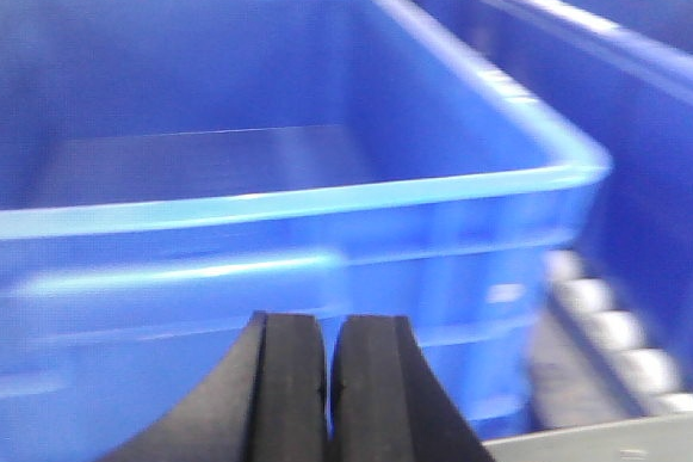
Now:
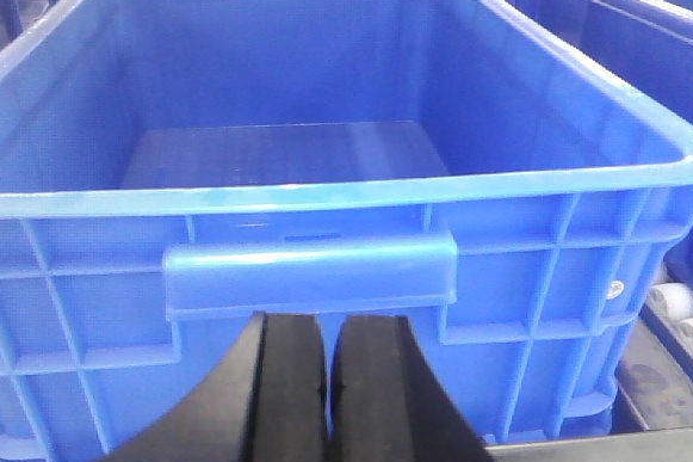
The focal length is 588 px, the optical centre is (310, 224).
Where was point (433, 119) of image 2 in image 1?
[355, 124]
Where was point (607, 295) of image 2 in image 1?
[500, 298]
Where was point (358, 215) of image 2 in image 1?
[235, 230]
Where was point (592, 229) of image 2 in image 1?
[477, 235]
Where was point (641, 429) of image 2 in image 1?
[545, 427]
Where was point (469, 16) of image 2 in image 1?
[379, 21]
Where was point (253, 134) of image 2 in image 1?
[174, 142]
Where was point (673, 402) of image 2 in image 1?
[580, 399]
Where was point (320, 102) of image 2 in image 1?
[242, 108]
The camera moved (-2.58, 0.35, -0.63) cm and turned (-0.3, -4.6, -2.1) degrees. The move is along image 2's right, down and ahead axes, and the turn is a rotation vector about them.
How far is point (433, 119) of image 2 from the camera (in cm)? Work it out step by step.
In image 1: (355, 124)
Lens distortion: small
Corrected for the turn = (355, 124) rotated by (0.3, 4.6, 2.1) degrees = (407, 122)
Shift in x = 407 - 433 = -26 px
Pixels from centre = 407 - 310 = 97 px
Depth = (focal length * move right - pixels from centre * move ahead) / shift = (588 * (-2.58) - 97 * (-0.63)) / (-26) = (-1517.04 - (-61.11)) / (-26) = -1455.93 / (-26) = 56.0 cm
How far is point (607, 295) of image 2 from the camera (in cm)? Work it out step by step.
In image 1: (500, 298)
Lens distortion: small
Corrected for the turn = (500, 298) rotated by (0.3, 4.6, 2.1) degrees = (551, 305)
Shift in x = 551 - 607 = -56 px
Pixels from centre = 551 - 310 = 241 px
Depth = (focal length * move right - pixels from centre * move ahead) / shift = (588 * (-2.58) - 241 * (-0.63)) / (-56) = (-1517.04 - (-151.83)) / (-56) = -1365.21 / (-56) = 24.4 cm
